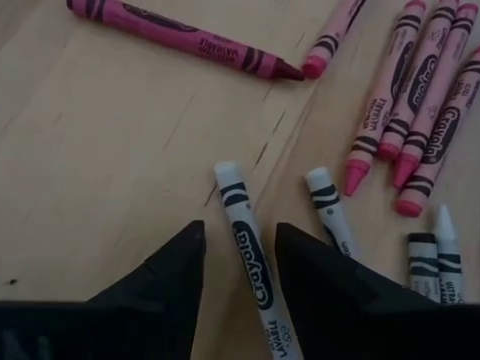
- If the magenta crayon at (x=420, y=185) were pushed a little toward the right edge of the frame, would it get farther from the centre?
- Yes.
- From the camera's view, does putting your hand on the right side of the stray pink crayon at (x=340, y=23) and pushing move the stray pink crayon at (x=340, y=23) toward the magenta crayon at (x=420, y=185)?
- No.
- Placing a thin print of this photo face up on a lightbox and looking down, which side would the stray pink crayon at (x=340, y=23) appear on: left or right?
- Right.
